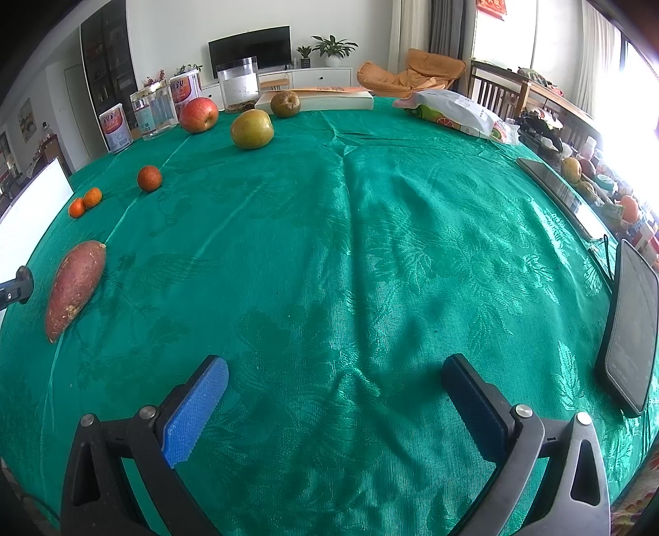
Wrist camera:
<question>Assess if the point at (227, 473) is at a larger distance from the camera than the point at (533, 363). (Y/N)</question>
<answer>N</answer>
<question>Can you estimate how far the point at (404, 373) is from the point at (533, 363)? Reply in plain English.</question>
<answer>Best guess: 8.1 cm.</answer>
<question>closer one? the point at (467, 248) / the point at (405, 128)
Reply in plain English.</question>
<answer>It looks like the point at (467, 248) is nearer.</answer>
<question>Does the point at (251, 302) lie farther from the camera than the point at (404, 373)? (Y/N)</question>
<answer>Y</answer>
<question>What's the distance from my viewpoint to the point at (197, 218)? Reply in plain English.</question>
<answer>The depth is 18.5 cm.</answer>
